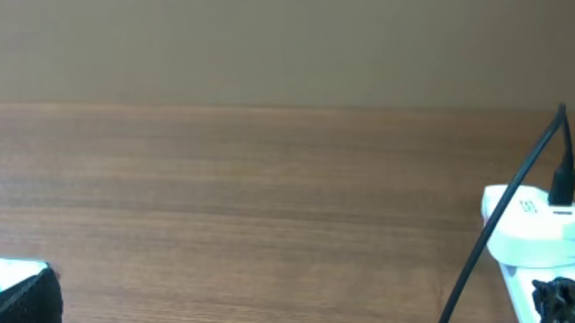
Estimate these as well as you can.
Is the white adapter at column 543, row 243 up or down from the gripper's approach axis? Down
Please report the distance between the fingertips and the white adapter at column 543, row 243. About 28.3 centimeters
